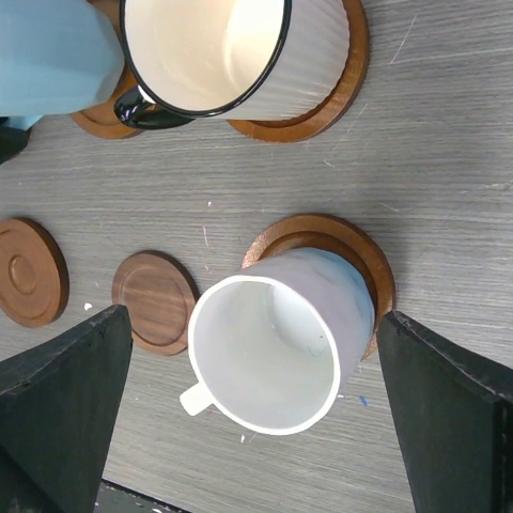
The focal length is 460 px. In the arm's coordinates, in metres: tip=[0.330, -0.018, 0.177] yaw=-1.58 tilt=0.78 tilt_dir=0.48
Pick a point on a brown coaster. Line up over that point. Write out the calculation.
Brown coaster: at (307, 230)
Going straight down, the gripper lands at: (364, 244)
Error right in the picture ≈ -0.038 m
Error up in the picture ≈ 0.007 m
Picture right, in the arm's axes = (cos(yaw), sin(yaw)) = (cos(-1.58), sin(-1.58)) = (-0.009, -1.000)
Picture up, in the arm's axes = (-sin(yaw), cos(yaw)) = (1.000, -0.009)
Move = error right × picture right + error up × picture up = -0.038 × (-0.009, -1.000) + 0.007 × (1.000, -0.009) = (0.007, 0.038) m
Target = tip + move = (0.330, -0.018) + (0.007, 0.038) = (0.337, 0.020) m
Distance to move = √(0.007² + 0.038²) = 0.039 m
Lined up to begin with (within 0.02 m)? 0.039 ≥ 0.02, so no
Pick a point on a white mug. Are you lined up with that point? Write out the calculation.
White mug: at (232, 59)
Going straight down, the gripper lands at: (364, 244)
Error right in the picture ≈ -0.084 m
Error up in the picture ≈ 0.114 m
Picture right, in the arm's axes = (cos(yaw), sin(yaw)) = (cos(-1.58), sin(-1.58)) = (-0.009, -1.000)
Picture up, in the arm's axes = (-sin(yaw), cos(yaw)) = (1.000, -0.009)
Move = error right × picture right + error up × picture up = -0.084 × (-0.009, -1.000) + 0.114 × (1.000, -0.009) = (0.115, 0.083) m
Target = tip + move = (0.330, -0.018) + (0.115, 0.083) = (0.445, 0.065) m
Distance to move = √(0.115² + 0.083²) = 0.142 m
Lined up (within 0.02 m)? 0.142 ≥ 0.02, so no
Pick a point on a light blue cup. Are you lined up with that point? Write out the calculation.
Light blue cup: at (17, 59)
Going straight down, the gripper lands at: (364, 244)
Error right in the picture ≈ -0.162 m
Error up in the picture ≈ 0.105 m
Picture right, in the arm's axes = (cos(yaw), sin(yaw)) = (cos(-1.58), sin(-1.58)) = (-0.009, -1.000)
Picture up, in the arm's axes = (-sin(yaw), cos(yaw)) = (1.000, -0.009)
Move = error right × picture right + error up × picture up = -0.162 × (-0.009, -1.000) + 0.105 × (1.000, -0.009) = (0.106, 0.161) m
Target = tip + move = (0.330, -0.018) + (0.106, 0.161) = (0.436, 0.143) m
Distance to move = √(0.106² + 0.161²) = 0.193 m
Lined up (within 0.02 m)? 0.193 ≥ 0.02, so no
